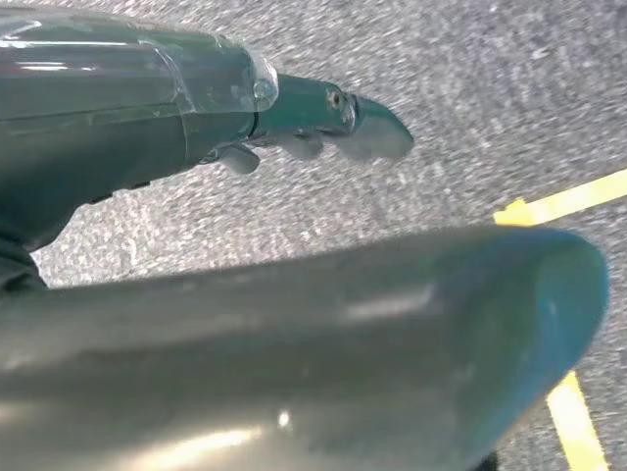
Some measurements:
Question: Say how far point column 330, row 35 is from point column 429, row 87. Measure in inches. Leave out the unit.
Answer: 6.5

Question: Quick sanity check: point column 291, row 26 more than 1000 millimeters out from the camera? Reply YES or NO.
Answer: NO

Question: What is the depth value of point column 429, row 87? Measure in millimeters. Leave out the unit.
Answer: 583

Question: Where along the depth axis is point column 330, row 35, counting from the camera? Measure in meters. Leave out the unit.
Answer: 0.614

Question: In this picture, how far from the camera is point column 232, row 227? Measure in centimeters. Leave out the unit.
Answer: 65.1

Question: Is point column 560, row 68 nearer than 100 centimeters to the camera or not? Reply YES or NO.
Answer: YES

